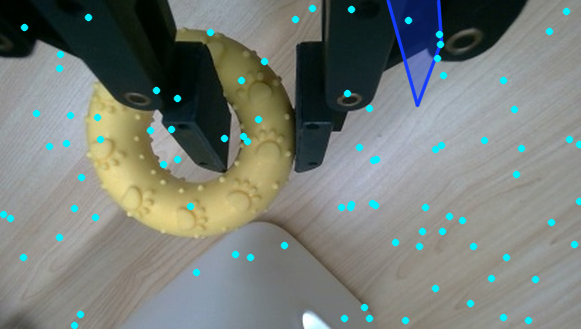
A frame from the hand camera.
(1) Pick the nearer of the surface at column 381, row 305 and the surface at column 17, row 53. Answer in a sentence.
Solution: In this photo, of the surface at column 381, row 305 and the surface at column 17, row 53, the one closer to the camera is the surface at column 17, row 53.
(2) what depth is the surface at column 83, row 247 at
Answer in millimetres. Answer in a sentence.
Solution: Along the camera's viewing axis, the surface at column 83, row 247 is 274 millimetres out.
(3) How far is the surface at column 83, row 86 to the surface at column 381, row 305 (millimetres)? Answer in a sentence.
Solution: The surface at column 381, row 305 lies at a distance from the surface at column 83, row 86 of about 319 millimetres.
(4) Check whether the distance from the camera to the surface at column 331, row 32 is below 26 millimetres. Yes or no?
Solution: no
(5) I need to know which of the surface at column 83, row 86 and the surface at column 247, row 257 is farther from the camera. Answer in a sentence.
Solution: Comparing the surface at column 83, row 86 with the surface at column 247, row 257, the object at greater depth is the surface at column 83, row 86.
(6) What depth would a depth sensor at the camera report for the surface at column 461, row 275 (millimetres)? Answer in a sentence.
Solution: The camera sees the surface at column 461, row 275 at a depth of 266 millimetres.
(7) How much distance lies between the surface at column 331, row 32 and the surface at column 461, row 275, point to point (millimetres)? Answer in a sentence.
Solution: The distance separating the surface at column 331, row 32 and the surface at column 461, row 275 is roughly 288 millimetres.
